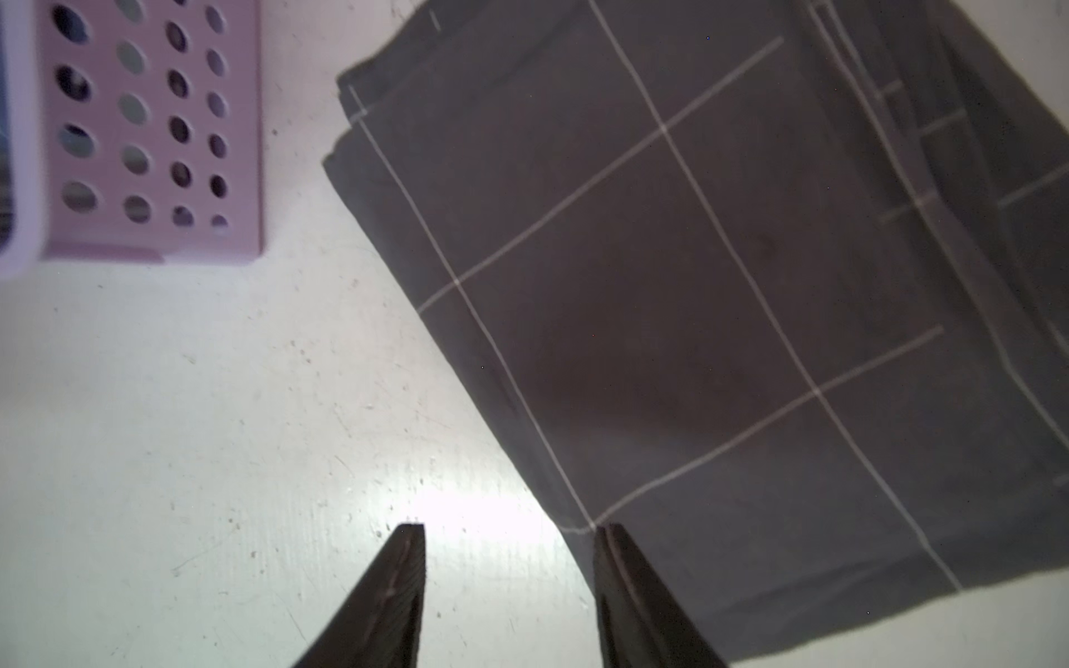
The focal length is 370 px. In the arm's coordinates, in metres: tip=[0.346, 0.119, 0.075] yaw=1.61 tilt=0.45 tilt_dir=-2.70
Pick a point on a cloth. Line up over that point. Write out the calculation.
Cloth: pixel (710, 219)
Where the gripper would land: (550, 455)
Offset right in the image ~ 0.055 m
Offset up in the image ~ 0.087 m
Image right, in the arm's axes = (cos(yaw), sin(yaw)) = (cos(1.61), sin(1.61)) = (-0.039, 0.999)
Image up, in the arm's axes = (-sin(yaw), cos(yaw)) = (-0.999, -0.039)
Move = offset right * image right + offset up * image up = 0.055 * (-0.039, 0.999) + 0.087 * (-0.999, -0.039) = (-0.089, 0.052) m
Target = tip + move = (0.346, 0.119) + (-0.089, 0.052) = (0.257, 0.171) m
Length of the move = sqrt((-0.089)**2 + 0.052**2) = 0.103 m
Lined up to begin with (within 0.02 m)? 0.103 >= 0.02, so no
